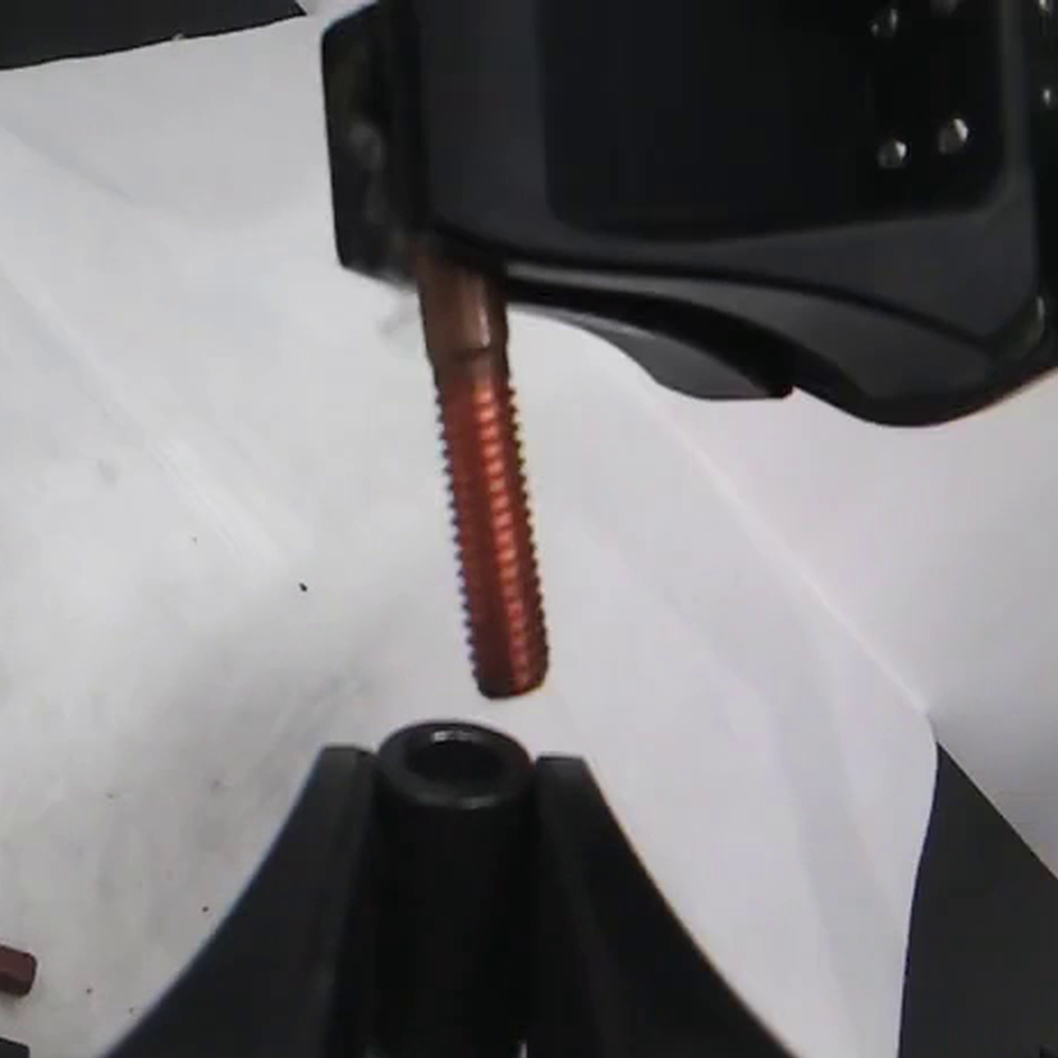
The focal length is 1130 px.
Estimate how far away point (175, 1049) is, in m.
0.073
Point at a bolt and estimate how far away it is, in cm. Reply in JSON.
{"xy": [482, 516], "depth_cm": 10.3}
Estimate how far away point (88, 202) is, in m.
0.444
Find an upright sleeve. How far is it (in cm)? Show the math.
Pixel: (456, 905)
Endpoints: (374, 910), (532, 910)
Apparent span = 532 - 374 = 158 px
Real span ≈ 1.4 cm
Depth = focal length · real span / apparent span = 1130 · 1.4 / 158 = 10.0 cm
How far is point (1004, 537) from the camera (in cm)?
51.0
